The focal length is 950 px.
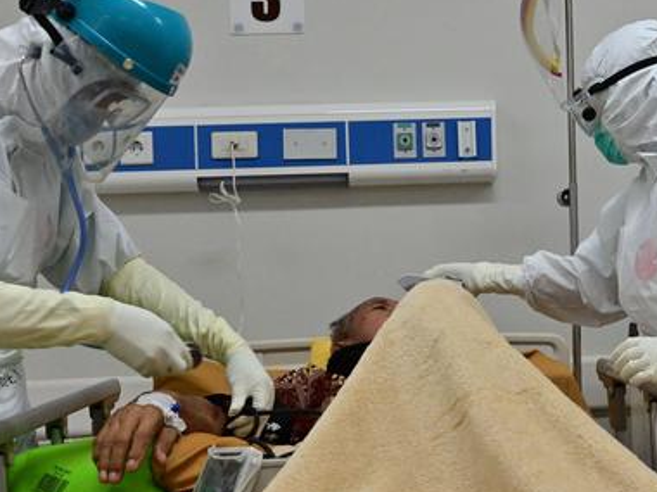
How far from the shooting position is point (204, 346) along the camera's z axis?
197 centimetres

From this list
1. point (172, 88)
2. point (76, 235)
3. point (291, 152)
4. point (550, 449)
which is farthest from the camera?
point (291, 152)

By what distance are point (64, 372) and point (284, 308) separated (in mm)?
615

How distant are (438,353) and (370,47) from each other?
1660 millimetres

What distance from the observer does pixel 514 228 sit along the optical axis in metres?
2.59

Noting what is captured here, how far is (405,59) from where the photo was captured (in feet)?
8.50

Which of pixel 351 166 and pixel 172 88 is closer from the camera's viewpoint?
pixel 172 88

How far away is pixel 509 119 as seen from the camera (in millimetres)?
2589

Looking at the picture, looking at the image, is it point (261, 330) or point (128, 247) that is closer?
point (128, 247)

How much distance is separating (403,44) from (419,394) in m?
1.70

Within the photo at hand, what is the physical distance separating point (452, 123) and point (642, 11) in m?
0.63

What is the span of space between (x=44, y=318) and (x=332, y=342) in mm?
909

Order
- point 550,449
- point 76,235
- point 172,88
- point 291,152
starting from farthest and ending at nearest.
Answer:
point 291,152 > point 76,235 > point 172,88 > point 550,449

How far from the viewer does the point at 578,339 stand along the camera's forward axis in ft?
7.71

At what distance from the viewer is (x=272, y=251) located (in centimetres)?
258

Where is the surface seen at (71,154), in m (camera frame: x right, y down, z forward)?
(-0.46, -0.16, 1.69)

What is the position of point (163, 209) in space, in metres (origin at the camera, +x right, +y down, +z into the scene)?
(-0.45, -0.10, 2.56)

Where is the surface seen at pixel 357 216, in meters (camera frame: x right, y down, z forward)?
(0.08, -0.08, 2.58)

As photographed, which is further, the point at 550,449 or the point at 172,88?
the point at 172,88

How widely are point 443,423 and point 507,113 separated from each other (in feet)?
5.60

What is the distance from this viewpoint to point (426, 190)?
259cm

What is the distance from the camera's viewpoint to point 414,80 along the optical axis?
8.50 ft

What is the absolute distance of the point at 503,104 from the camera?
102 inches
